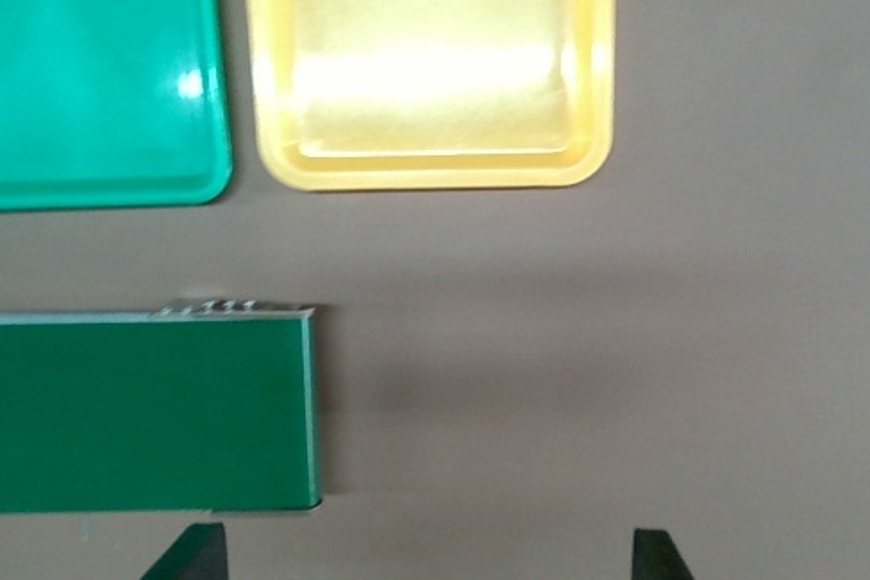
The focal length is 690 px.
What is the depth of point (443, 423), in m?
0.588
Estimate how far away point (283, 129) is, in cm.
52.6
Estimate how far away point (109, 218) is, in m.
0.545
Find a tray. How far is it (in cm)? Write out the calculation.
Pixel: (431, 0)
Edges: (250, 25), (613, 25)
Span in the image = 613 - 250 = 363 px
Physical span ≈ 26.6 cm
Distance = focal length · physical span / span in the image = 690 · 26.6 / 363 = 50.6 cm
